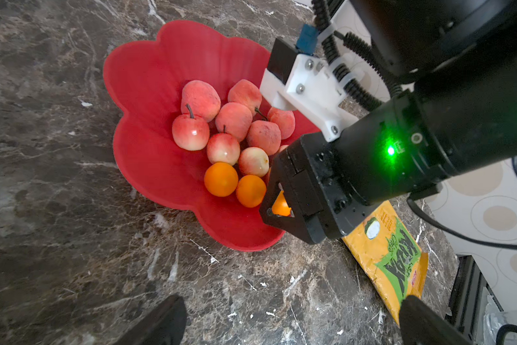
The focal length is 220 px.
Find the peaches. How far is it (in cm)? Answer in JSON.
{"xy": [234, 120], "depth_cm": 24.4}
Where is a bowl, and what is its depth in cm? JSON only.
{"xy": [144, 88], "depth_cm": 20.3}
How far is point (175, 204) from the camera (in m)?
0.165
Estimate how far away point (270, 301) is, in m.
0.231
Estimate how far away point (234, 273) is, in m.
0.221
